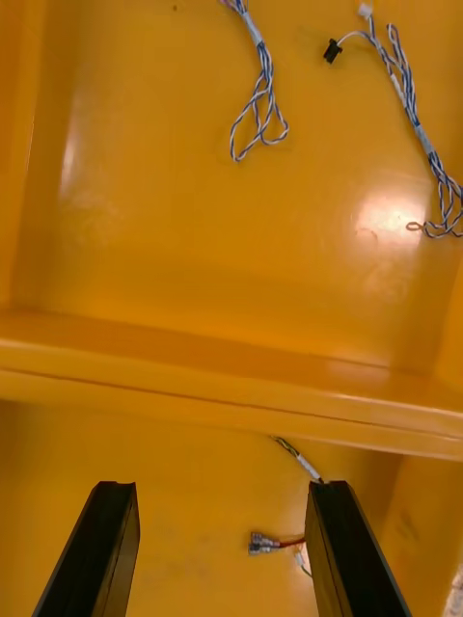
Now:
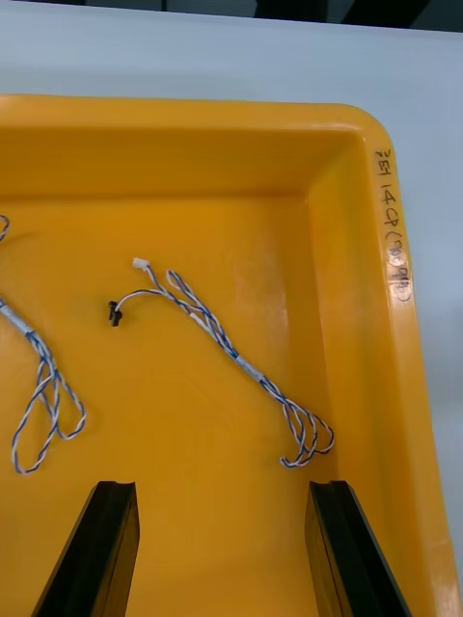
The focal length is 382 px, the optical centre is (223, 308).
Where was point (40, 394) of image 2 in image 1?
[254, 103]
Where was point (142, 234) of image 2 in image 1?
out of view
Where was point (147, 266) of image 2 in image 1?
[370, 15]
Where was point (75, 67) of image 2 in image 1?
out of view
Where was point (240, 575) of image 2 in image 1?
[362, 301]
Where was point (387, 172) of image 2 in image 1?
out of view
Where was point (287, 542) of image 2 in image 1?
[405, 292]
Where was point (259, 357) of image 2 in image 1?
[435, 134]
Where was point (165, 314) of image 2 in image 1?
[370, 69]
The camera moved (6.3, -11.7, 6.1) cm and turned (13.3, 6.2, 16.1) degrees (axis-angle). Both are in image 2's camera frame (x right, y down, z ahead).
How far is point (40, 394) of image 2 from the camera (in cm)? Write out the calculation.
In image 1: (254, 103)
Lens distortion: small
Corrected for the turn = (254, 103) rotated by (-13.3, -6.2, -16.1) degrees = (171, 210)
Disparity in y = 210 - 394 = -184 px
Pixels from centre = 210 - 308 = -98 px
Depth = (focal length * move down - pixels from centre * move ahead) / disparity = (382 * (-11.7) - (-98) * 6.1) / (-184) = (-4469.4 - (-597.8)) / (-184) = -3871.6 / (-184) = 21.0 cm
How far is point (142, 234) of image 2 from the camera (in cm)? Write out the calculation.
In image 1: out of view, so can't triangulate
Depth by eye ≈ 23.0 cm
